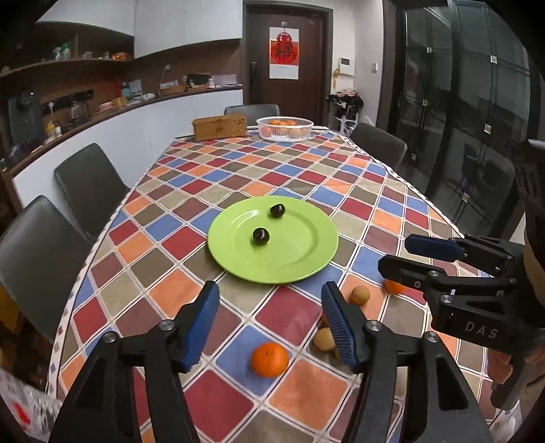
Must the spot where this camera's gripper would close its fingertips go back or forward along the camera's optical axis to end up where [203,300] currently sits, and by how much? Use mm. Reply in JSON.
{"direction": "back", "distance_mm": 30}

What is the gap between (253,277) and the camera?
0.279 m

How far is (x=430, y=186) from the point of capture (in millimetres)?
1236

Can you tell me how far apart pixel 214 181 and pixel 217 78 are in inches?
70.23

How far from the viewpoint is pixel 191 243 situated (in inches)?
14.04

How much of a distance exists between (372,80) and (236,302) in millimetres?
2263

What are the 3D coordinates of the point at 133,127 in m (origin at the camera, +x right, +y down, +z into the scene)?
(-1.053, -0.796, 1.207)

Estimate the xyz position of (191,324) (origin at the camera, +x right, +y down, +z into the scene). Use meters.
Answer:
(-0.035, 0.041, 0.081)

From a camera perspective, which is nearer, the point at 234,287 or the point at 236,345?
the point at 236,345

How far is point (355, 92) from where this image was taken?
1755mm

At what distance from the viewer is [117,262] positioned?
0.314 meters

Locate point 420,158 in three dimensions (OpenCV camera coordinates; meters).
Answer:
(1.256, -0.614, 1.353)

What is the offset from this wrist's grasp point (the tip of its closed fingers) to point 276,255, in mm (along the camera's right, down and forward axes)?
(9, 2, 201)

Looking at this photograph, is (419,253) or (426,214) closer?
(419,253)

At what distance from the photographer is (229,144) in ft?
2.673

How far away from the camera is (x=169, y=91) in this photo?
151.3cm

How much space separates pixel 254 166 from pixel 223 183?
5.42 inches

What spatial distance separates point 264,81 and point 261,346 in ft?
8.107

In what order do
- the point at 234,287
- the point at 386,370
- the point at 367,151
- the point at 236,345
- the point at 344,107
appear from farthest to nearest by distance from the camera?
1. the point at 344,107
2. the point at 367,151
3. the point at 234,287
4. the point at 236,345
5. the point at 386,370

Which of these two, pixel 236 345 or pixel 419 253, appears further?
pixel 236 345

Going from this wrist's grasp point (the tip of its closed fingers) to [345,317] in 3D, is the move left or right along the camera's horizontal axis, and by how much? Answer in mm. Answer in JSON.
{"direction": "right", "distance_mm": 35}

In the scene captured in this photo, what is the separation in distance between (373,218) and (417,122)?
160.1 centimetres

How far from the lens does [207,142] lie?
0.860 metres

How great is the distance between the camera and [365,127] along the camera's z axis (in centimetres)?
81.7

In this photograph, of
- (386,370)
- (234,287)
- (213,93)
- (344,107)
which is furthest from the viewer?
(344,107)

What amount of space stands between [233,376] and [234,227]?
25.3cm

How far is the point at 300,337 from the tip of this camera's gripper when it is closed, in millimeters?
142
